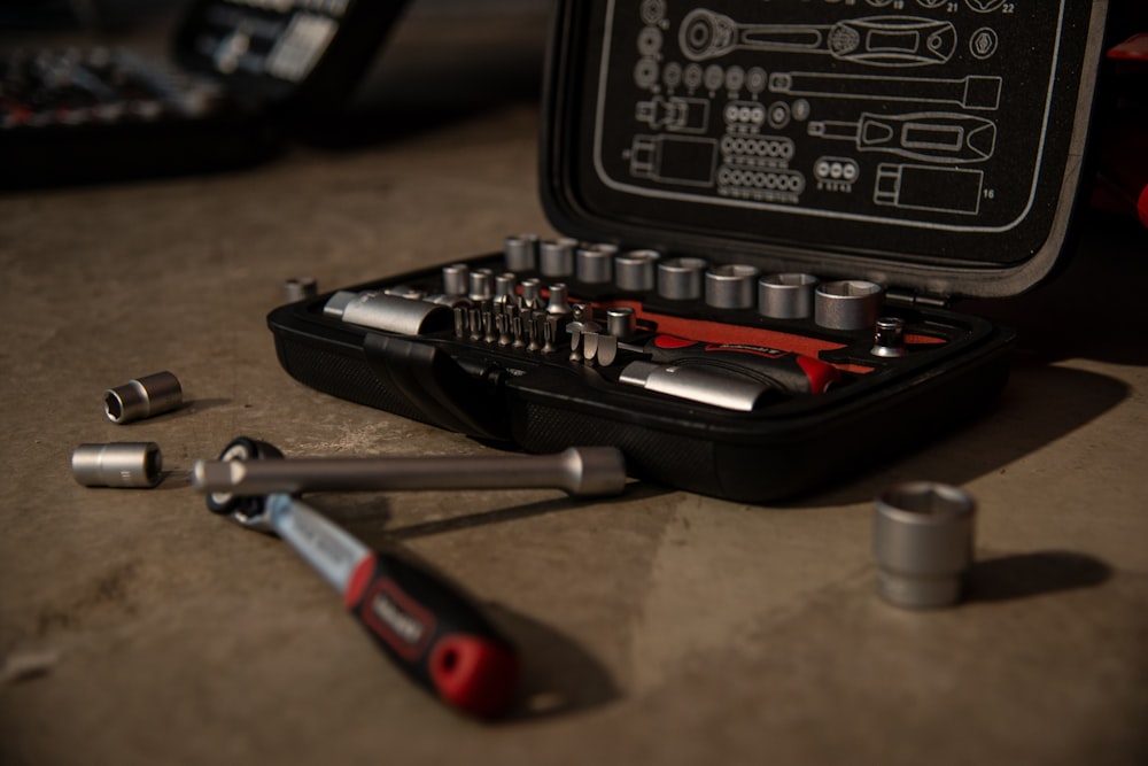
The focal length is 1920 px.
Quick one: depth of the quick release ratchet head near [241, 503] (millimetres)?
574 mm
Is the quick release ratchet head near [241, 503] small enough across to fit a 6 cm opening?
yes
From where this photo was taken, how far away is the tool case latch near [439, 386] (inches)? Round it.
24 in
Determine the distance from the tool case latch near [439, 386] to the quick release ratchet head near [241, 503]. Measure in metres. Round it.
0.07 m
